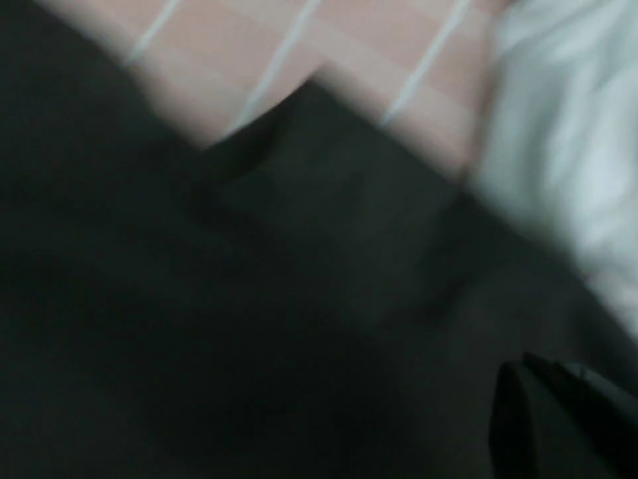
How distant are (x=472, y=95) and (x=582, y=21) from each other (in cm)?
4.3

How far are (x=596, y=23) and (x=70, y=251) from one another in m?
0.20

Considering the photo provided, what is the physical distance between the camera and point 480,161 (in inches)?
8.64

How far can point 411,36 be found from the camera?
23.0cm

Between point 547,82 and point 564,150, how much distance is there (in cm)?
2.4

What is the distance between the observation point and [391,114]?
0.740 ft

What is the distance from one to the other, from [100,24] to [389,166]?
122 millimetres

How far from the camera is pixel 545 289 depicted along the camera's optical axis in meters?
0.21

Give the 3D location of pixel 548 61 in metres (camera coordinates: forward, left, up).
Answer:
(0.207, -0.078, 0.060)

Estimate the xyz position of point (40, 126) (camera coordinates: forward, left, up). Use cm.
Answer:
(22.5, 10.3, 4.2)

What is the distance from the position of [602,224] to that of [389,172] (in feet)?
0.24

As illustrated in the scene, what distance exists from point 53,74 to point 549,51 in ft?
0.59

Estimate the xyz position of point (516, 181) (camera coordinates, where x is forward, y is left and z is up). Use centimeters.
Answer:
(21.3, -7.0, 2.0)

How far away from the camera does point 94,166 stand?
22.3 centimetres

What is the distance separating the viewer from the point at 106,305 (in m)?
0.21

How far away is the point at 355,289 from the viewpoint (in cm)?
20.9

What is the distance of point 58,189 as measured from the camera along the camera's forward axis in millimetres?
222

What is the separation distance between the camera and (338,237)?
214 millimetres
